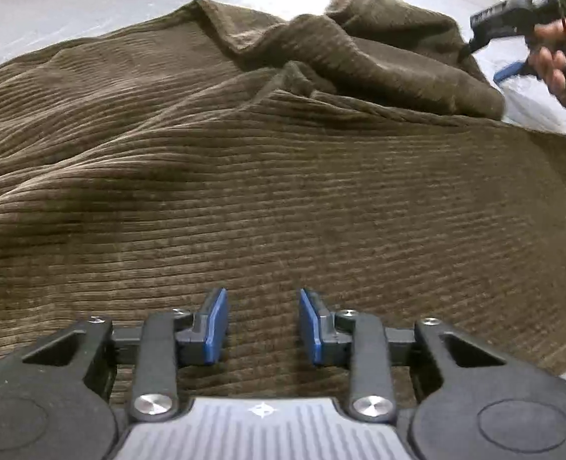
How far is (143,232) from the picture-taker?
0.667 feet

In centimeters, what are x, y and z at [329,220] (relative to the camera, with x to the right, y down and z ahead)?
(2.8, -0.5, 23.3)

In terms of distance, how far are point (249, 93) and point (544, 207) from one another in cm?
27.2

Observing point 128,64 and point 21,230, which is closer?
point 21,230

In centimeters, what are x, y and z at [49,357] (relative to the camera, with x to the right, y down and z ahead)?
(-5.7, 3.3, 7.8)

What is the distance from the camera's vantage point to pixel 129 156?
8.59 inches

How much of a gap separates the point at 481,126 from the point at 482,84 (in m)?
0.068

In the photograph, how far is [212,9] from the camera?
0.361 meters

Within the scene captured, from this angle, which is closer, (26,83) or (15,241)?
(15,241)

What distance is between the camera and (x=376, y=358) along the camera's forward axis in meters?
0.084

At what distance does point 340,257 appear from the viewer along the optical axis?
21.7 cm

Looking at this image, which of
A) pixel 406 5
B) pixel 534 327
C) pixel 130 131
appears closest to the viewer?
pixel 534 327

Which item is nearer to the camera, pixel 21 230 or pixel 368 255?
pixel 21 230

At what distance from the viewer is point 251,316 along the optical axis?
18.5 centimetres

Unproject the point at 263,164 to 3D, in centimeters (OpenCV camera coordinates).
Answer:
(-1.3, -4.3, 25.0)

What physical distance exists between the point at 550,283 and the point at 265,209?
0.705 feet

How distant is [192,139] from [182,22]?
24.2cm

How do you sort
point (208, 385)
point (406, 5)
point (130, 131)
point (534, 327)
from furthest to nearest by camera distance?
point (406, 5)
point (130, 131)
point (534, 327)
point (208, 385)

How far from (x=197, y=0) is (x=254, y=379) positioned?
1.323ft

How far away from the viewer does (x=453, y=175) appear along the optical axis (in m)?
0.280

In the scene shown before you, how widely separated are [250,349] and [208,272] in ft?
0.156

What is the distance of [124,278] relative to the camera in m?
0.184

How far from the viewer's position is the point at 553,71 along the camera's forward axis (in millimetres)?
314
